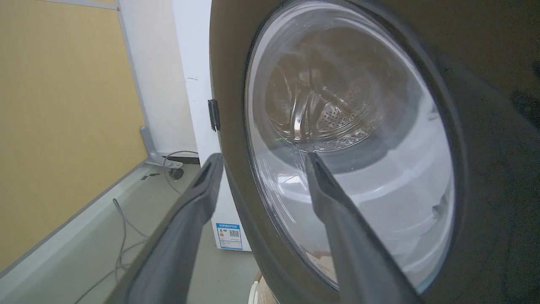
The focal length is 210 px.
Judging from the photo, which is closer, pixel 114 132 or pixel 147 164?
pixel 114 132

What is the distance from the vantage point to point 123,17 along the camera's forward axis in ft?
2.784

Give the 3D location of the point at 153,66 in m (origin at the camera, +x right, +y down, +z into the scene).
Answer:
(-0.525, -0.369, 0.937)

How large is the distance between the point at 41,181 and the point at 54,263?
28.1 cm

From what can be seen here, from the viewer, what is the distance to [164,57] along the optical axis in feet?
2.986

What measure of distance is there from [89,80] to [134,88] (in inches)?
8.57

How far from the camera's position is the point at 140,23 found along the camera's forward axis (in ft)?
2.801

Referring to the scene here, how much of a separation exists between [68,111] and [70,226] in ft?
1.386

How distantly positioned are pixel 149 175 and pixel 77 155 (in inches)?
15.51

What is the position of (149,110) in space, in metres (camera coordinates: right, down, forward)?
(-0.600, -0.185, 1.045)

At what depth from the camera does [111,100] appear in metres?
0.846

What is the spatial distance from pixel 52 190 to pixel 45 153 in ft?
0.414

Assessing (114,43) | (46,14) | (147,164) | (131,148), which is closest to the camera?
(46,14)

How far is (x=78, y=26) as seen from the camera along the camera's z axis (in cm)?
67.8

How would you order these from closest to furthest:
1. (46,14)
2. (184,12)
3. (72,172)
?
(184,12)
(46,14)
(72,172)

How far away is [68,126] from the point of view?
2.271ft

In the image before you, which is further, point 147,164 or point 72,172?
point 147,164

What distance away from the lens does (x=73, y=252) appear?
2.244 feet

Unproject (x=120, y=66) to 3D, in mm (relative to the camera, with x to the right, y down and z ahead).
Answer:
(-634, -346, 868)

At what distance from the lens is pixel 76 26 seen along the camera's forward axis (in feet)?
2.201

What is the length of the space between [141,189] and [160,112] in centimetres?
39.1

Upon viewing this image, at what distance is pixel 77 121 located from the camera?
0.721 meters

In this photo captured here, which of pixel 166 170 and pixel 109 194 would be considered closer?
pixel 109 194
